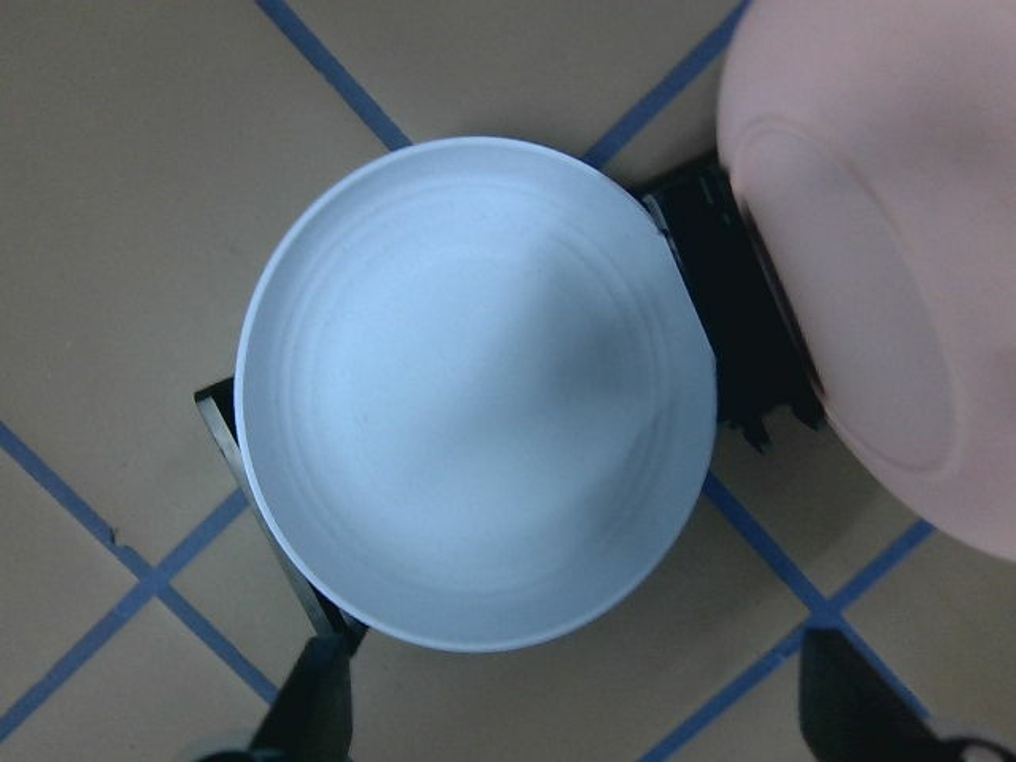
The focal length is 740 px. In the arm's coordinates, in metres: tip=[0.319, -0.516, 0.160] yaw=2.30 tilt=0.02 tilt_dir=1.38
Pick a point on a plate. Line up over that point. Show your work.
Plate: pixel (478, 377)
Going straight down, the gripper lands at: (538, 469)
Gap right in the picture: about -0.025 m
Gap up in the picture: about 0.041 m
Picture right, in the arm's axes = (cos(yaw), sin(yaw)) = (cos(2.30), sin(2.30)) = (-0.666, 0.746)
Picture up, in the arm's axes = (-sin(yaw), cos(yaw)) = (-0.746, -0.666)
Move = gap right * picture right + gap up * picture up = -0.025 * (-0.666, 0.746) + 0.041 * (-0.746, -0.666) = (-0.014, -0.046) m
Goal = tip + move = (0.319, -0.516) + (-0.014, -0.046) = (0.305, -0.562) m
Distance to move = sqrt((-0.014)^2 + (-0.046)^2) = 0.048 m
Lined up to begin with (within 0.02 m)? 0.048 >= 0.02, so no
